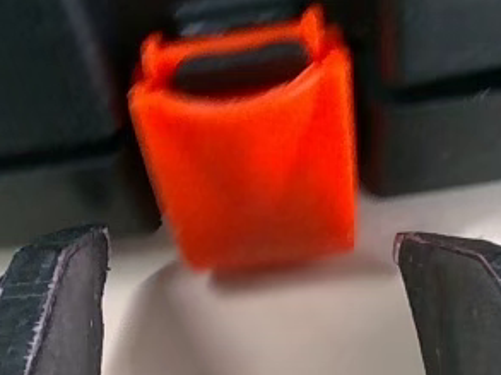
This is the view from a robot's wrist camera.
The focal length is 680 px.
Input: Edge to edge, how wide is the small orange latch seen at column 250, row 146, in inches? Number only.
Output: 1.1
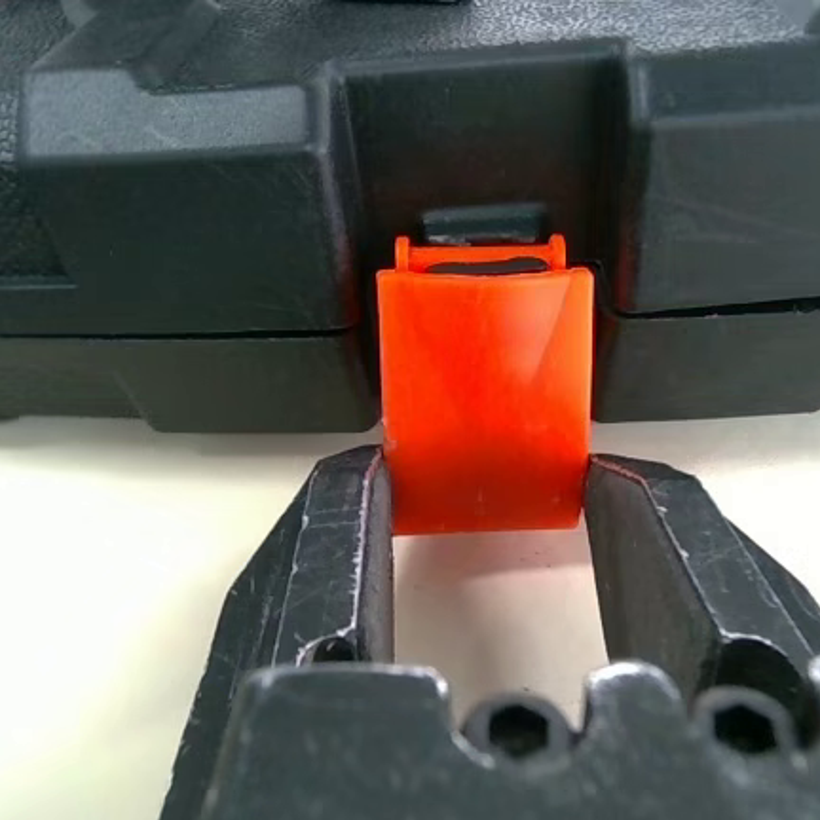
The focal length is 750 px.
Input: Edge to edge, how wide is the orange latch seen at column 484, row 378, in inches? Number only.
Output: 1.1
